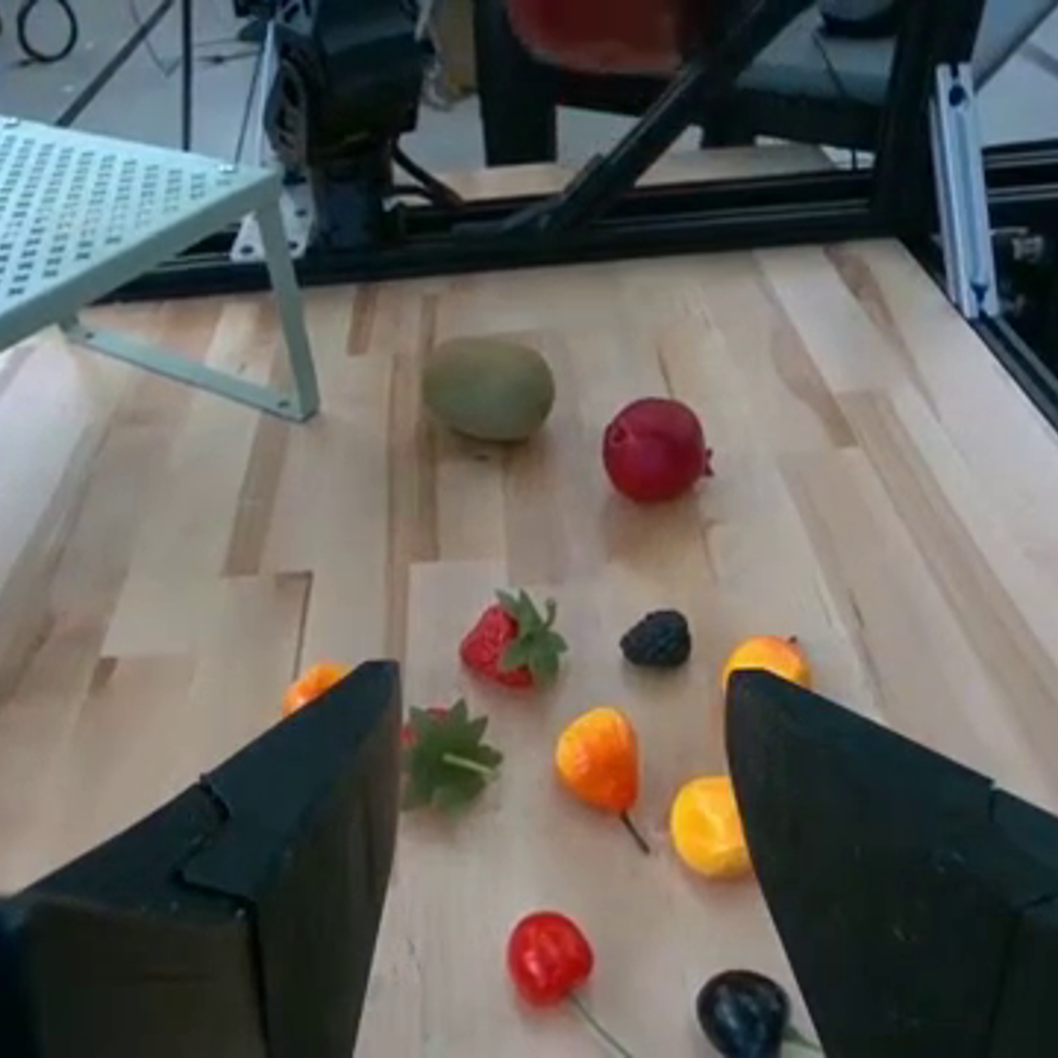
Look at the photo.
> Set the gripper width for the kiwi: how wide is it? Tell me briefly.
About 6.5 cm, judging by the image.
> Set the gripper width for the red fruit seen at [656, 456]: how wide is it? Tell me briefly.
About 4.6 cm, judging by the image.
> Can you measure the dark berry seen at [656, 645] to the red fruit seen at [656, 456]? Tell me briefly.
About 9.8 cm, straight-line.
